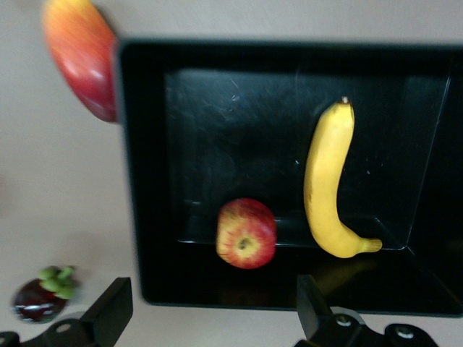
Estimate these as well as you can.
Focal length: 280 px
1. Is the box @ [219, 115] positioned on the right or on the left of the banana, as seen in the image?
left
2. As the image shows it, is the apple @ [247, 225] left or right of the banana?
left
3. Would a 7cm advance of the gripper push its fingertips past the spot where they're even with the apple? Return a boolean.
false
4. The banana is the goal: which vertical direction on screen gets the apple there?
up
5. As seen in the frame, should the box @ [219, 115] be carried up or down to reach the apple?
down
